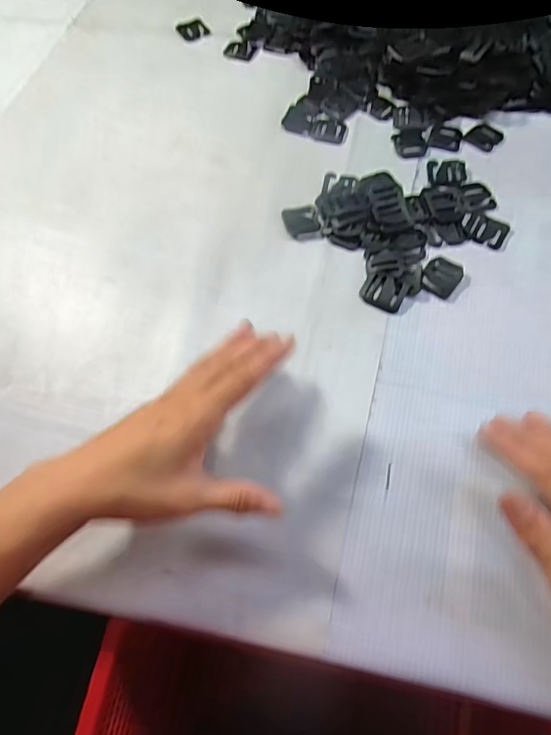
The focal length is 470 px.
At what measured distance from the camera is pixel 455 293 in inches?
15.23

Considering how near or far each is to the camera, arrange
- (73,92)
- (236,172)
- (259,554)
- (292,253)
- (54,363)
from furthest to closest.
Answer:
(73,92)
(236,172)
(292,253)
(54,363)
(259,554)

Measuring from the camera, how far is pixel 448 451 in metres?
0.328

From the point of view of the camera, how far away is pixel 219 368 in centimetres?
29.5

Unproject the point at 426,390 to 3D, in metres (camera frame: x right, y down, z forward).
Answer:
(0.112, 0.017, 0.348)

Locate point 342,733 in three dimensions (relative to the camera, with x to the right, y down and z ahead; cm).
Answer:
(5.4, 29.3, 37.7)

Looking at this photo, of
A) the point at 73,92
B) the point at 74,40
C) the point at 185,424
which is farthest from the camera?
the point at 74,40

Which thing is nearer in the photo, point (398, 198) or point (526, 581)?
point (526, 581)

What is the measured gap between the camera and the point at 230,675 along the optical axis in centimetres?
39.8

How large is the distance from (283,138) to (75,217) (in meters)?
0.219

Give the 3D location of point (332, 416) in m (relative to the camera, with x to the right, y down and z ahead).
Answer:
(0.041, 0.035, 0.343)

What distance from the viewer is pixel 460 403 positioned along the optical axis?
0.343m

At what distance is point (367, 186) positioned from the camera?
0.427 metres

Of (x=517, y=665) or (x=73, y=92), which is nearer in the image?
(x=517, y=665)

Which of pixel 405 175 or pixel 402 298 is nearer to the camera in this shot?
pixel 402 298

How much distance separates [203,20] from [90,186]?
28.4 cm

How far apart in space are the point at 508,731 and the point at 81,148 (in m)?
0.608

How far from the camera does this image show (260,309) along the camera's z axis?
0.385m

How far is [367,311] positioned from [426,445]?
0.385 feet

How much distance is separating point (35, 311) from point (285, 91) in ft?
1.130

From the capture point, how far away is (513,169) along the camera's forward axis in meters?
0.448

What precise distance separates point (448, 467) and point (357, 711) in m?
0.226

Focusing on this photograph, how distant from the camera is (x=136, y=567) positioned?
11.74 inches
